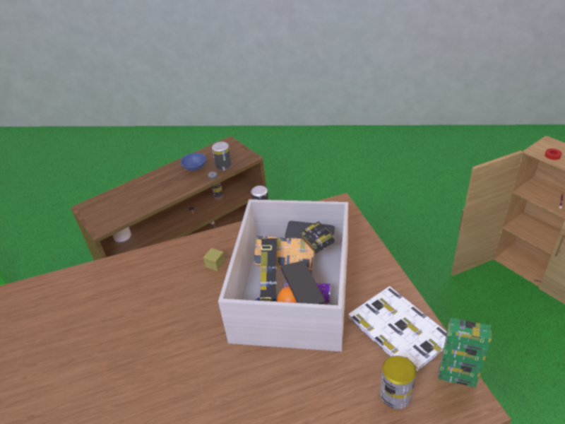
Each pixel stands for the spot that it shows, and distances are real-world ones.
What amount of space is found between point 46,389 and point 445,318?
1.842 metres

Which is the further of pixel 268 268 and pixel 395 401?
pixel 268 268

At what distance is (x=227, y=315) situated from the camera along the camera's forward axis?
4.087ft

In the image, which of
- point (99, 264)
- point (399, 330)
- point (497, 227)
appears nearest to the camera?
point (399, 330)

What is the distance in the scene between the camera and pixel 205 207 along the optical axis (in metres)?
2.349

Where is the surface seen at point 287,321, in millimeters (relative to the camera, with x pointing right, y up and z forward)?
(11, -269, 1228)

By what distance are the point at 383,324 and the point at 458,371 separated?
22.6 centimetres

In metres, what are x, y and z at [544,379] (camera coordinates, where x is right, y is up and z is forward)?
(1.140, -0.727, 2.168)

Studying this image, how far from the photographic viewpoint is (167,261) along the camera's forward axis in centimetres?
158.2

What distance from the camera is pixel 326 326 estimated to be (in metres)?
1.219

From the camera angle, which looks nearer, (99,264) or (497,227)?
(99,264)

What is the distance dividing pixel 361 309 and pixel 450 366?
0.283 m

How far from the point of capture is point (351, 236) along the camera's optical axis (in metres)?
1.605

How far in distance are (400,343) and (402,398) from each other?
0.176 m

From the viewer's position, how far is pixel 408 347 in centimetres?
125.5

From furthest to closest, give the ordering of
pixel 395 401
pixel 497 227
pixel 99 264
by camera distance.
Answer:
1. pixel 497 227
2. pixel 99 264
3. pixel 395 401

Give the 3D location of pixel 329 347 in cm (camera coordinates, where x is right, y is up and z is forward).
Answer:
(12.0, -34.6, 127.3)

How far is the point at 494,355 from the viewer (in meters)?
2.273

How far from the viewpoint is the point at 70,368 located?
130.0cm

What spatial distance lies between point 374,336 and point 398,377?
0.205 meters

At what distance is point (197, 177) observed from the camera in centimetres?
222.1

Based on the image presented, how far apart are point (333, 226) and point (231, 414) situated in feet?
1.964
